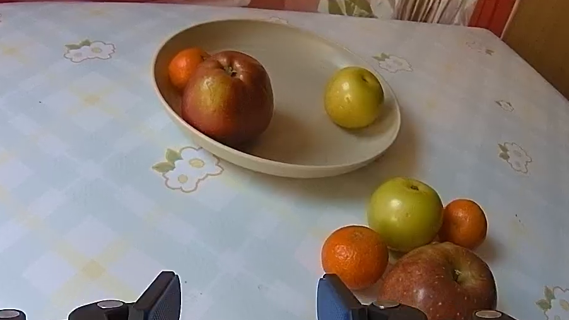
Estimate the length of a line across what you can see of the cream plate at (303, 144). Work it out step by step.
Real size ≈ 19.0 cm
Opposite edges: (153, 64), (397, 134)
Size in the image = √((397 − 153)² + (134 − 64)²) = 254 px
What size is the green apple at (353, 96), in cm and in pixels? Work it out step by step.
Real size ≈ 4.8 cm
Opposite edges: (343, 127), (363, 68)
Size in the image = √((363 − 343)² + (127 − 68)²) = 62 px
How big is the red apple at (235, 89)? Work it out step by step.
Real size ≈ 5.9 cm
Opposite edges: (209, 136), (253, 58)
Size in the image = √((253 − 209)² + (136 − 58)²) = 90 px
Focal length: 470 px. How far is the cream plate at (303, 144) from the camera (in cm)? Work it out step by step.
Depth = focal length × real size ÷ size in the image = 470 × 19.0 ÷ 254 = 35.2 cm
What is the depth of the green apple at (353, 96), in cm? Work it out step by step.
Depth = focal length × real size ÷ size in the image = 470 × 4.8 ÷ 62 = 36.4 cm
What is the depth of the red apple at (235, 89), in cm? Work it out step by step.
Depth = focal length × real size ÷ size in the image = 470 × 5.9 ÷ 90 = 30.8 cm
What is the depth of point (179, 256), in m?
0.260
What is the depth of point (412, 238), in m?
0.268
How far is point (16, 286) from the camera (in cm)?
22.3
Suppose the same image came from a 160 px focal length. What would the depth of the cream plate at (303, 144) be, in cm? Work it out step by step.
Depth = focal length × real size ÷ size in the image = 160 × 19.0 ÷ 254 = 12.0 cm
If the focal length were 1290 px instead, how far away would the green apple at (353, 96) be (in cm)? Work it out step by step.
Depth = focal length × real size ÷ size in the image = 1290 × 4.8 ÷ 62 = 99.9 cm
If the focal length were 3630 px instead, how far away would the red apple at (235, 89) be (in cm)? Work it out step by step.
Depth = focal length × real size ÷ size in the image = 3630 × 5.9 ÷ 90 = 238.0 cm
